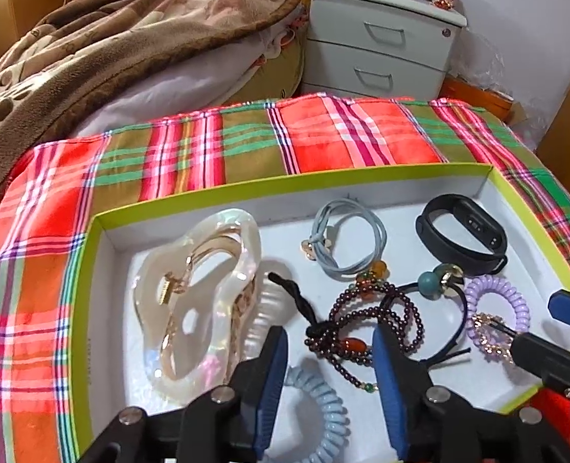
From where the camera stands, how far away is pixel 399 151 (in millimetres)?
249

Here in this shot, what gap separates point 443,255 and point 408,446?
0.461 feet

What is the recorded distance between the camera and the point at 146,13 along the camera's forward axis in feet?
2.352

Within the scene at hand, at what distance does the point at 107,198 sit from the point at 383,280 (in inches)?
7.95

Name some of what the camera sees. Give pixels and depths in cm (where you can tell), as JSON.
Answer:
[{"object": "tray", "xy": [97, 260], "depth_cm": 15.4}, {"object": "plaid cloth", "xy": [26, 311]}, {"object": "black cord", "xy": [455, 311]}]

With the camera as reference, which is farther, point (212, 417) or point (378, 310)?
point (378, 310)

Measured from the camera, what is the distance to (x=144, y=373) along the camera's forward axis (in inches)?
5.34

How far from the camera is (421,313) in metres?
0.158

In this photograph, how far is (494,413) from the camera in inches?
2.38

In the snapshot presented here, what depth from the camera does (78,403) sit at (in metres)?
0.098

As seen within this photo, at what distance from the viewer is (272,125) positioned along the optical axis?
0.258 metres

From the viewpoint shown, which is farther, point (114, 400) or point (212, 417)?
point (114, 400)

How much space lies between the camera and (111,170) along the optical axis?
0.225 metres

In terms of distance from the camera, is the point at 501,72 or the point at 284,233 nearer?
the point at 284,233

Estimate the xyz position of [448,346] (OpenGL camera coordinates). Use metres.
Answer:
(0.081, -0.058, -0.135)

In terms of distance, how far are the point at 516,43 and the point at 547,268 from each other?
49.26 inches

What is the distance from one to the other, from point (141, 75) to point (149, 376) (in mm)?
434

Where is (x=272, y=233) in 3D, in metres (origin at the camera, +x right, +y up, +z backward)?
(-0.008, -0.001, -0.191)
